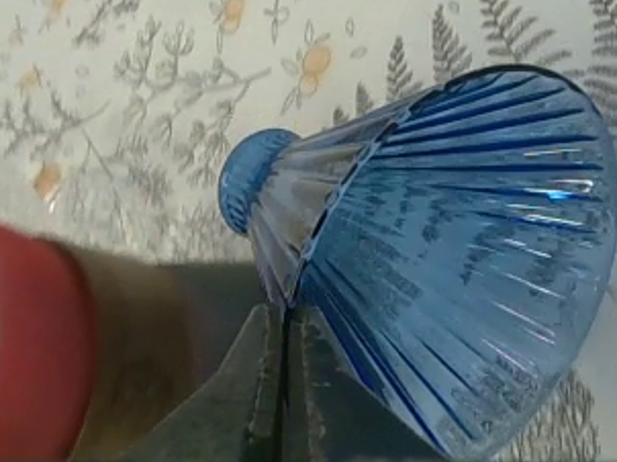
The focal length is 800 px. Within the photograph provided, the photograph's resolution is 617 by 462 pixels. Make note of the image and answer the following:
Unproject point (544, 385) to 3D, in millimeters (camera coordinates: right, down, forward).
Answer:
(57, 37, 193)

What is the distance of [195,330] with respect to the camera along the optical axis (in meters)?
0.211

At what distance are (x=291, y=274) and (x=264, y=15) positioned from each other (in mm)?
206

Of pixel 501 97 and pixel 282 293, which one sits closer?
pixel 282 293

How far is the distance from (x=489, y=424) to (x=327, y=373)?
0.093 m

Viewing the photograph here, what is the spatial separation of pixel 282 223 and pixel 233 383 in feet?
0.201

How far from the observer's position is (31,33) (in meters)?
0.438

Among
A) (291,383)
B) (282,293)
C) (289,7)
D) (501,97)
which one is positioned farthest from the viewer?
(289,7)

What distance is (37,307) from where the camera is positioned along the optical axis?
0.172 metres

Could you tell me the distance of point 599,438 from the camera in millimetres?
213

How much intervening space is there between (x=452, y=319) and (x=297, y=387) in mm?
95

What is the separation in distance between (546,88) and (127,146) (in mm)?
231

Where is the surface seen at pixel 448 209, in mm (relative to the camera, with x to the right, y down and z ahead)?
(33, -5, 188)

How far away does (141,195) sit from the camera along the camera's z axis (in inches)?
13.74

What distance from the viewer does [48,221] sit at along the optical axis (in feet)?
1.275

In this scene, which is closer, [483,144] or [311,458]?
[311,458]

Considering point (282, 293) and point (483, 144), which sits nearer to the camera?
point (282, 293)

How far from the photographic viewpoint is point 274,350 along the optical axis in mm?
117

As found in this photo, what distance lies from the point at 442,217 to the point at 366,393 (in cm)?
9.5

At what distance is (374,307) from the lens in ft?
0.604

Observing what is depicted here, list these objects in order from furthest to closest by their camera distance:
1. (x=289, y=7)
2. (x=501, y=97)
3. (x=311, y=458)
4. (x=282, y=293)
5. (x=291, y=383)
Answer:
(x=289, y=7) → (x=501, y=97) → (x=282, y=293) → (x=291, y=383) → (x=311, y=458)

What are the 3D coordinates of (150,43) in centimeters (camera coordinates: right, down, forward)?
(-7.4, -8.7, 37.0)

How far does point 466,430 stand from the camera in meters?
0.185
